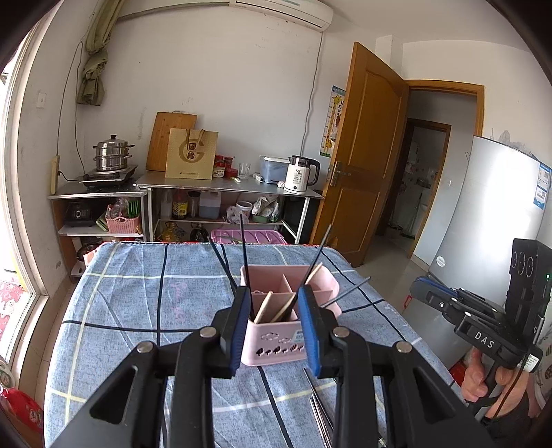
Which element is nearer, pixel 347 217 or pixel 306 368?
pixel 306 368

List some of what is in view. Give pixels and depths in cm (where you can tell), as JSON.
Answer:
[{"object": "steamer pot", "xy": [112, 153], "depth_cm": 92.7}, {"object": "pink utensil holder", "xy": [286, 341], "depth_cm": 29.4}, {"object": "open wooden door", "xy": [366, 155], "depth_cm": 143.2}, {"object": "grey fridge", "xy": [490, 221]}, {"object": "paper bag", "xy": [191, 155], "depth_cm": 117.8}, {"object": "kettle", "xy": [301, 174], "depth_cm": 128.8}]

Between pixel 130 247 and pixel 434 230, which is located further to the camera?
pixel 434 230

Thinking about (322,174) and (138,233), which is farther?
(322,174)

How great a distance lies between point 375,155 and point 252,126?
100.1 cm

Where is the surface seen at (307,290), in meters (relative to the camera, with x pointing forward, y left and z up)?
(0.114, -0.019, -0.030)

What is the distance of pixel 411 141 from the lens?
2635mm

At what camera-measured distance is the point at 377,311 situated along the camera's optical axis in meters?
0.47

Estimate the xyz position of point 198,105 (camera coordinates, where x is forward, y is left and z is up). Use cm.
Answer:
(125.1, 53.9, 94.9)

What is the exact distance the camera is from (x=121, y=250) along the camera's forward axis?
480 millimetres

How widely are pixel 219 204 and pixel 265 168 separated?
42.1 cm

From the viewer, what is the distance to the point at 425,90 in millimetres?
1179

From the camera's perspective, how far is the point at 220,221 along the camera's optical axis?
1546 mm

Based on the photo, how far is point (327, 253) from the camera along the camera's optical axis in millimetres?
706

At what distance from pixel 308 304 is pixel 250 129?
5.311ft

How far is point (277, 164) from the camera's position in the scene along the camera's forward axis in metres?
1.45

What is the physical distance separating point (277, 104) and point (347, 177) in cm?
78.6

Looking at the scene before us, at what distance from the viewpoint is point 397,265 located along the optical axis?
234.2cm
